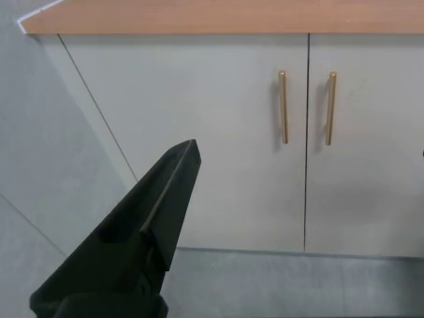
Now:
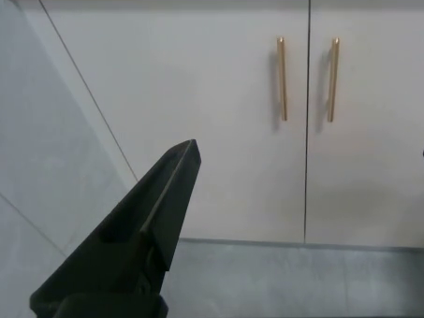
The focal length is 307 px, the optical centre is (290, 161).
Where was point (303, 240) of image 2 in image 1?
[303, 249]
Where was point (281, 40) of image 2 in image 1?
[282, 73]
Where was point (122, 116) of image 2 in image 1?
[131, 137]
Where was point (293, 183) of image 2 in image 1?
[293, 198]
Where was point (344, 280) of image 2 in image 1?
[342, 287]
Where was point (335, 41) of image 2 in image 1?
[332, 75]
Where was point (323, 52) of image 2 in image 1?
[321, 83]
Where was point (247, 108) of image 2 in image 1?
[250, 131]
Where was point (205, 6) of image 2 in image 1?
[212, 41]
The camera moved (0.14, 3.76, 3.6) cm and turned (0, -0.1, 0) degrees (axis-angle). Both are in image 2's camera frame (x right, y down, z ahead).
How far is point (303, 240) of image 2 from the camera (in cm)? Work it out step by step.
In image 1: (303, 249)
Lens distortion: small
Without the rotation = (303, 249) rotated by (0, 0.1, 0) degrees = (304, 249)
Disparity in y = 249 - 240 = 9 px, too small to triangulate
Depth ≈ 88.8 cm
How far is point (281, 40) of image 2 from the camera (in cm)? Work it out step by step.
In image 1: (282, 73)
Lens distortion: small
Without the rotation = (282, 73) rotated by (0, 0.1, 0) degrees = (283, 73)
Disparity in y = 73 - 40 = 33 px
Pixels from centre = 73 - 161 = -88 px
Depth = (focal length × move down - pixels from centre × move ahead) / disparity = (307 × 3.76 - (-88) × 3.6) / 33 = (1154.32 - (-316.8)) / 33 = 1471.12 / 33 = 44.6 cm
